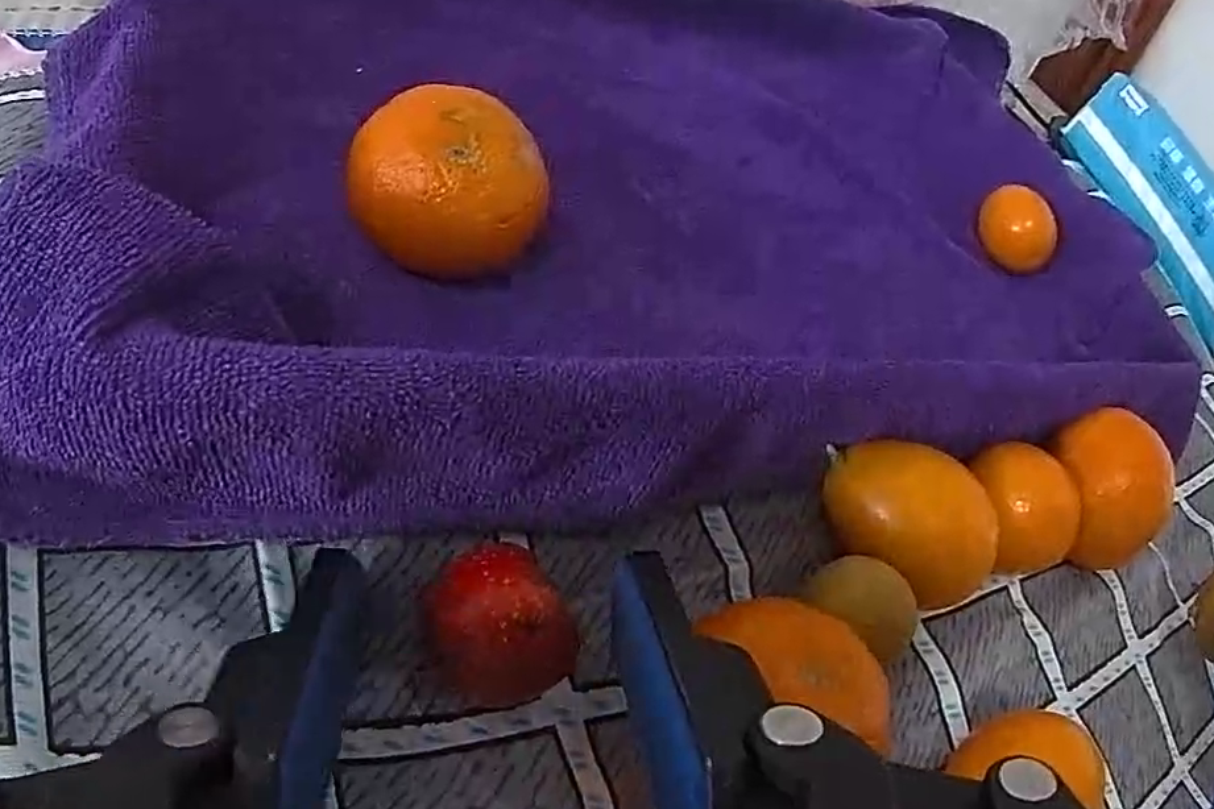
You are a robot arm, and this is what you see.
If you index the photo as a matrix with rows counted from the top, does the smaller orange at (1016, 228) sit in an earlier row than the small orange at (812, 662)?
yes
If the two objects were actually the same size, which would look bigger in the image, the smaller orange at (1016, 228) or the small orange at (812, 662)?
the small orange
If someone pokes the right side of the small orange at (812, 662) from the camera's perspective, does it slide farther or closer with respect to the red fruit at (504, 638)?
closer
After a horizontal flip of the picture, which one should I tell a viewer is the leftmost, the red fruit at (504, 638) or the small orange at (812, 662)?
the small orange
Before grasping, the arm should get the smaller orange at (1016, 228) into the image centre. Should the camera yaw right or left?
right
